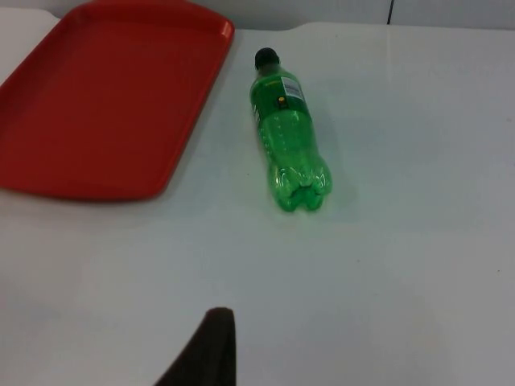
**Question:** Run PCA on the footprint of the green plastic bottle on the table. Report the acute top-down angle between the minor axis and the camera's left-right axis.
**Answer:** 10°.

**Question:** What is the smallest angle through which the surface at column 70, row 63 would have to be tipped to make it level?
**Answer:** 0°.

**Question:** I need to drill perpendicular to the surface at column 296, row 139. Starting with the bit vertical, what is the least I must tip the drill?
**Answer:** 13°.

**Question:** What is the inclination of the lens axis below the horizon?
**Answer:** 49°.

